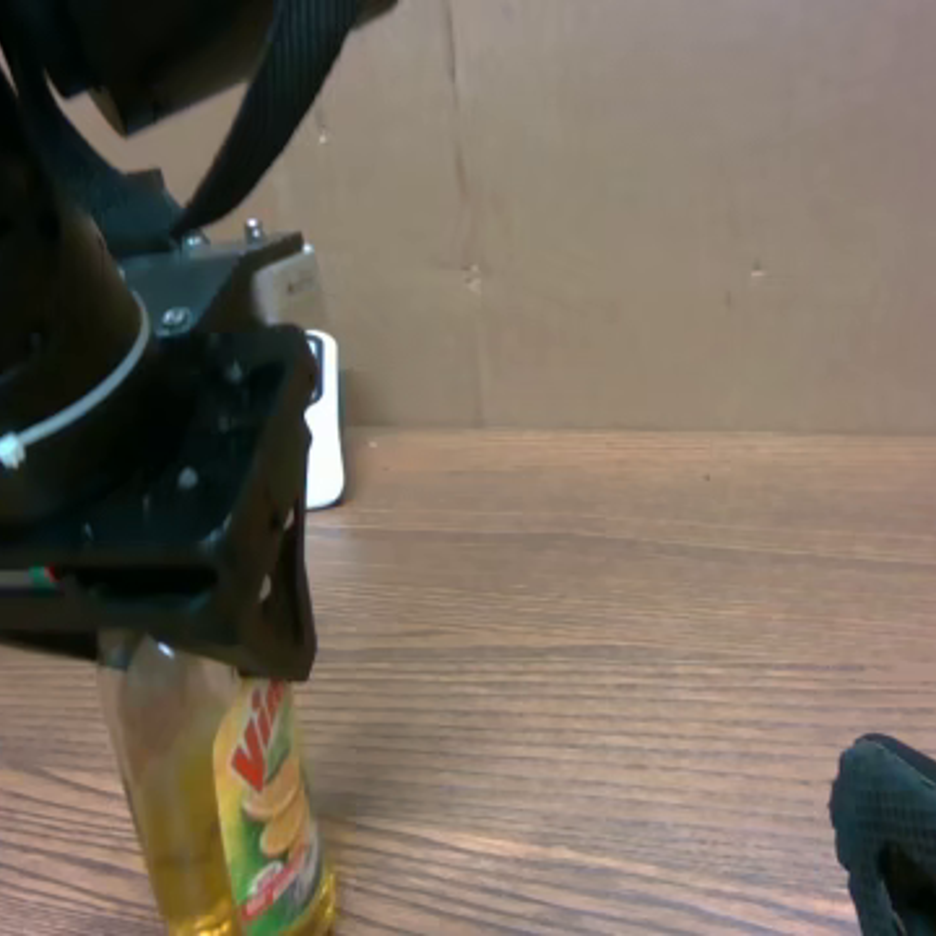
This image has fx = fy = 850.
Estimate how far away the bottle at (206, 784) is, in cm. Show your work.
Physical size ≈ 4.7 cm
Edge pixels: (127, 802), (299, 764)
Apparent size = √((299 - 127)² + (802 - 764)²) = 176 px
Depth = focal length · physical size / apparent size = 850 · 4.7 / 176 = 22.7 cm
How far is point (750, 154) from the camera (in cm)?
52.4
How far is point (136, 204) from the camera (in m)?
0.23
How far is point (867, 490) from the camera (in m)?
0.51
